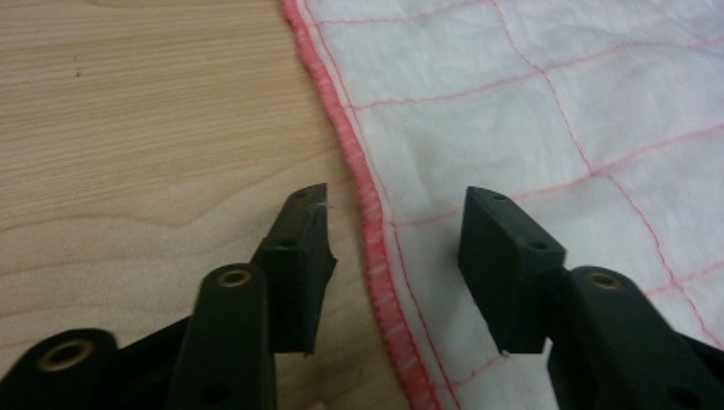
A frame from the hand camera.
> Would you say the spot at pixel (164, 146) is behind the spot at pixel (38, 381), depth-wise, from the camera's view?
yes
> If I'm looking through this camera, how far away is the spot at pixel (292, 144), in centimeters?
12.7 cm
> Which one is deeper in the image, the spot at pixel (361, 55) or the spot at pixel (198, 142)?
the spot at pixel (361, 55)
> which is nearer, the spot at pixel (103, 364) or the spot at pixel (610, 265)
the spot at pixel (103, 364)
> Any idea how far the spot at pixel (38, 381) is from the spot at pixel (164, 146), in centimeters?
8.8 cm
> Now find how far the spot at pixel (198, 142) is from the spot at pixel (361, 55). I need it in centimeters.
7.2 cm
> Could you work out the distance between the spot at pixel (103, 364) and the spot at pixel (610, 265), in centimeters?
13.2 cm
